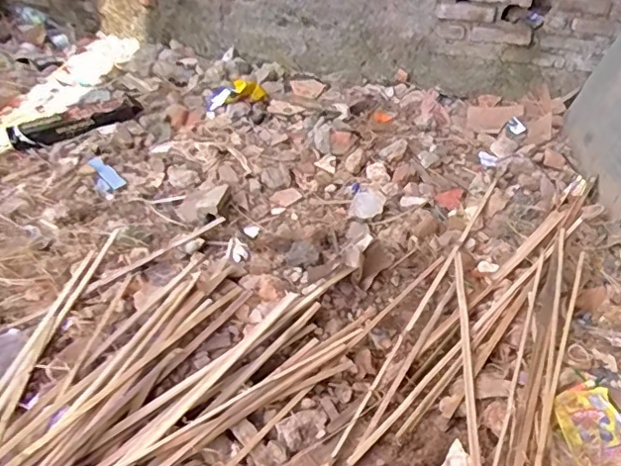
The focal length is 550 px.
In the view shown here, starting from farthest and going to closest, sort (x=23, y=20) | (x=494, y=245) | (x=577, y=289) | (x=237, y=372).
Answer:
1. (x=23, y=20)
2. (x=494, y=245)
3. (x=577, y=289)
4. (x=237, y=372)

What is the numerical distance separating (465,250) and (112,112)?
3.957ft

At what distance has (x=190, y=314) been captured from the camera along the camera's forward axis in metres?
1.152

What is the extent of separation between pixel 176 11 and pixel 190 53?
228mm

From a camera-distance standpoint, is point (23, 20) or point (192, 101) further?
point (23, 20)

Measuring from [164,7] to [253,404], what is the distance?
1.834 meters

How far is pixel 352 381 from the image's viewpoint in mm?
1076

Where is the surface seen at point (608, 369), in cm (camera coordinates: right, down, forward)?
(59.1, 27.0, 101.3)

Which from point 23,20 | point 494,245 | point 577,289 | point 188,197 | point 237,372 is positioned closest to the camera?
point 237,372

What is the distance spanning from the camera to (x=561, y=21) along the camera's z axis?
1.820 m

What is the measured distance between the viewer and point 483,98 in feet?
6.545

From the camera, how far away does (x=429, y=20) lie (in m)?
1.941

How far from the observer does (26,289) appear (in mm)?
1265

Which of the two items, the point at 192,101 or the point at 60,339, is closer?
the point at 60,339

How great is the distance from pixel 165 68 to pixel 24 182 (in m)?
0.777

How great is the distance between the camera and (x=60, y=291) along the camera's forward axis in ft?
4.111

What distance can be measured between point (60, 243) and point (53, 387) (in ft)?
1.459

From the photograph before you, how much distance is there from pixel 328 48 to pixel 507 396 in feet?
5.041

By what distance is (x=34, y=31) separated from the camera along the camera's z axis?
7.722 ft

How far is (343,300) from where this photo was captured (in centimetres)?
124.5

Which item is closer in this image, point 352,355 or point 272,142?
point 352,355

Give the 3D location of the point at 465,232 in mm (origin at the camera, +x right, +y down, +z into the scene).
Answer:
(411, -3, 1428)

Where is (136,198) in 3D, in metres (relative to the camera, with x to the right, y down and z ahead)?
(-0.466, -0.090, 1.586)
